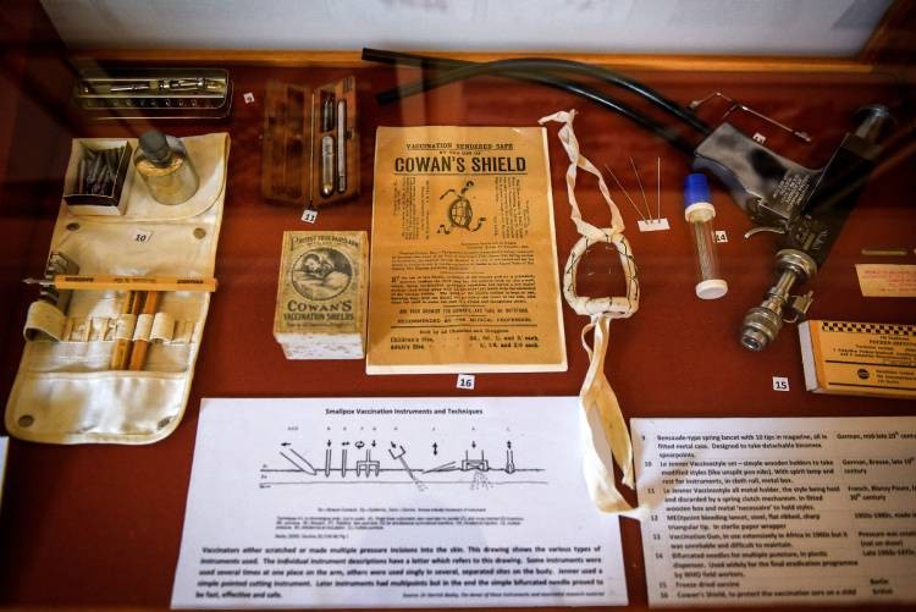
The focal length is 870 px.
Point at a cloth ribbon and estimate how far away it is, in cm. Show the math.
Position in the image: (601, 312)
Edge pixels: (572, 110), (612, 510)
Size in the image = √((612 − 572)² + (510 − 110)²) = 402 px
True size ≈ 21.0 cm
Depth = focal length × true size ÷ size in the image = 870 × 21.0 ÷ 402 = 45.4 cm
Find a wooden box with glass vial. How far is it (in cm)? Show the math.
Position in the image: (310, 143)
Edge pixels: (307, 207), (314, 88)
Size in the image = √((314 − 307)² + (207 − 88)²) = 119 px
True size ≈ 7.0 cm
Depth = focal length × true size ÷ size in the image = 870 × 7.0 ÷ 119 = 51.2 cm
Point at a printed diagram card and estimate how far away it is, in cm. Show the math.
Position in the image: (392, 507)
Edge pixels: (187, 507), (616, 518)
Size in the image = √((616 − 187)² + (518 − 507)²) = 429 px
True size ≈ 21.5 cm
Depth = focal length × true size ÷ size in the image = 870 × 21.5 ÷ 429 = 43.6 cm
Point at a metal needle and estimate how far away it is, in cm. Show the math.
Position in the image: (658, 187)
Edge pixels: (658, 158), (658, 218)
Size in the image = 218 − 158 = 60 px
True size ≈ 3.6 cm
Depth = focal length × true size ÷ size in the image = 870 × 3.6 ÷ 60 = 52.2 cm
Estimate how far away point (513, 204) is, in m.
0.507
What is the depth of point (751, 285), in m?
0.489
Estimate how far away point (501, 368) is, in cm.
46.3
